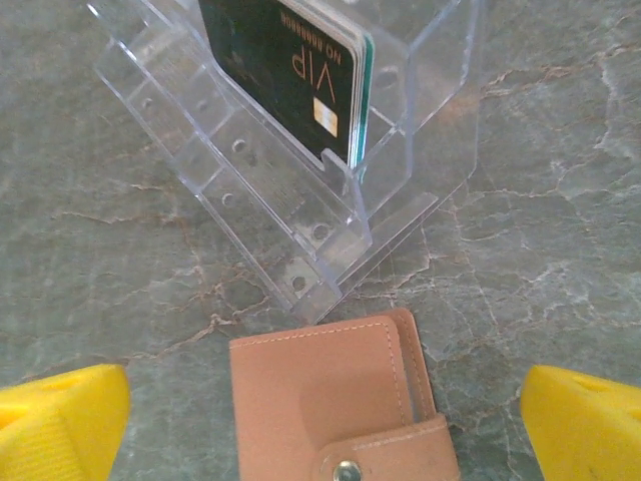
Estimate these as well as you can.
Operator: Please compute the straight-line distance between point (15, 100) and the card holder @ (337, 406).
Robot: Around 33.6 cm, point to point.
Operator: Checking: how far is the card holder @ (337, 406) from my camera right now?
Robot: Roughly 14.2 cm.
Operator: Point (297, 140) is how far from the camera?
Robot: Looks like 13.3 cm.
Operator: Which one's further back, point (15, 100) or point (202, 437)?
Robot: Point (15, 100) is more distant.
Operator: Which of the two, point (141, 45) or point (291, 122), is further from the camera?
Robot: It would be point (141, 45).
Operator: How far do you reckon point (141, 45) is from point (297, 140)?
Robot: That's roughly 20.4 cm.
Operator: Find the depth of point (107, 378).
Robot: Its depth is about 8.5 cm.
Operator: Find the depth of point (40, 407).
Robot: Point (40, 407) sits about 6.9 cm away.
